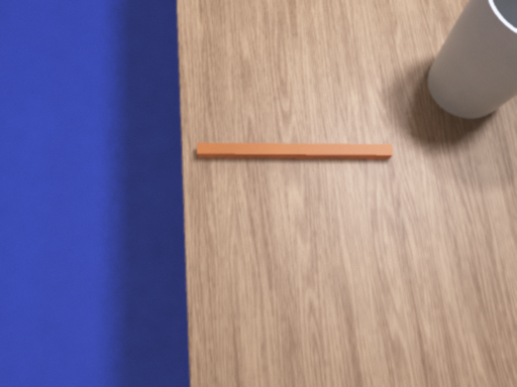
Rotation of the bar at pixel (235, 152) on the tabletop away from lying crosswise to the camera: 1°
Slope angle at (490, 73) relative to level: 88°
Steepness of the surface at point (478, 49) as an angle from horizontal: 89°
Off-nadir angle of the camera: 16°
